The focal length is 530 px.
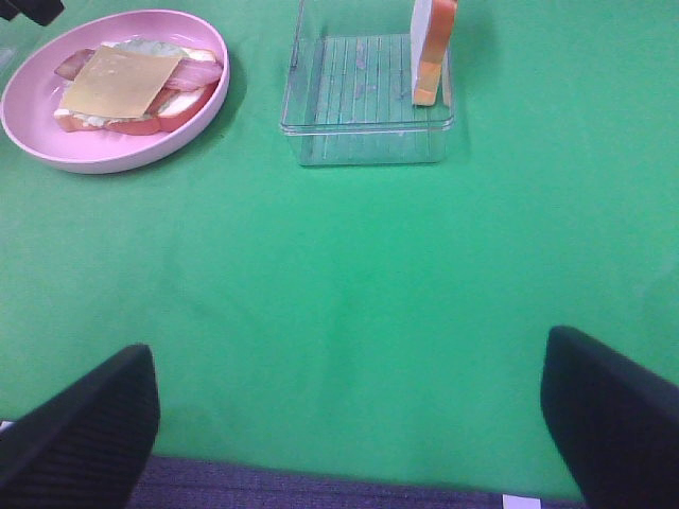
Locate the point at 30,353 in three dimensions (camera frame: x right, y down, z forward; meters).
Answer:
(-0.208, 0.079, 0.361)

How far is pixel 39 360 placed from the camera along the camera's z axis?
0.358m

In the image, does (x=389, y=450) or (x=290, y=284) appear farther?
(x=290, y=284)

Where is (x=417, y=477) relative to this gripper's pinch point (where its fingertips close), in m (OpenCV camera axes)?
(0.043, 0.102, 0.174)

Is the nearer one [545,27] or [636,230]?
[636,230]

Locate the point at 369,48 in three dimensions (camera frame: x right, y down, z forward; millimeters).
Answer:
(29, -180, 509)

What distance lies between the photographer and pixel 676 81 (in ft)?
1.458

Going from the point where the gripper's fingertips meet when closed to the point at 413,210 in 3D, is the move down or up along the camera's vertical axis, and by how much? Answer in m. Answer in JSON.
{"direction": "up", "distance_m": 0.051}

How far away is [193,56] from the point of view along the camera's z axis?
48.8 centimetres

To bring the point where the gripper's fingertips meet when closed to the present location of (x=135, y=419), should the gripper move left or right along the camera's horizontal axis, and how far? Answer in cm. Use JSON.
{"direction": "left", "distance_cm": 4.1}

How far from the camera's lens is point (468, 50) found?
1.619 ft

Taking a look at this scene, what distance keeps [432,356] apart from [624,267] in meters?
0.142

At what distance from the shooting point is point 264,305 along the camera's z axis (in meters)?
0.364

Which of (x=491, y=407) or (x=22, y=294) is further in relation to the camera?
(x=22, y=294)

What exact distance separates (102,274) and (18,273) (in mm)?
66

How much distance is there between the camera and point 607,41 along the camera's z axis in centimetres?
48.0

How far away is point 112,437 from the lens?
9.9 cm

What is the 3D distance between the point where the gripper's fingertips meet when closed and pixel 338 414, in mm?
211

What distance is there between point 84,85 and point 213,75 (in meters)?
0.113

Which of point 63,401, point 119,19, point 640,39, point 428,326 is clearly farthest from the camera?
point 119,19

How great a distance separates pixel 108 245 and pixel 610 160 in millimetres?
386

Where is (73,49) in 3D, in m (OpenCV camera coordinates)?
(-0.265, -0.187, 0.535)

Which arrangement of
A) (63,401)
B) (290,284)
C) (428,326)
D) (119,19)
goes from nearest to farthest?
(63,401) → (428,326) → (290,284) → (119,19)

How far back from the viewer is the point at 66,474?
8.4 cm

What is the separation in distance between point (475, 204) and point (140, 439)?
12.76 inches

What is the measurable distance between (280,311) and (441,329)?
10.8 centimetres

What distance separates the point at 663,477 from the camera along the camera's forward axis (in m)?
0.080
